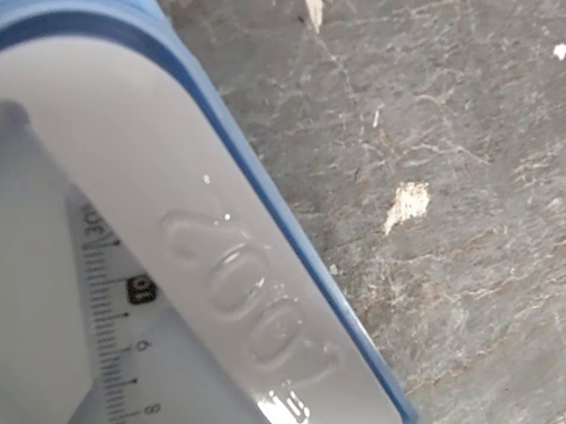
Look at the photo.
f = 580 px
Quick one: depth of pixel (306, 212)? Answer in a sentence. -> Along the camera's viewing axis, pixel (306, 212) is 4.0 inches out.
Not the pixel distance, the real one: how far is pixel (216, 88) from pixel (525, 283)? Answer in a sentence. -> The distance of pixel (216, 88) from pixel (525, 283) is about 3.1 inches.
Which lies at the greater depth: pixel (510, 360) or pixel (216, 88)? Answer in a sentence. -> When pixel (510, 360) and pixel (216, 88) are compared by camera distance, the farther is pixel (510, 360).
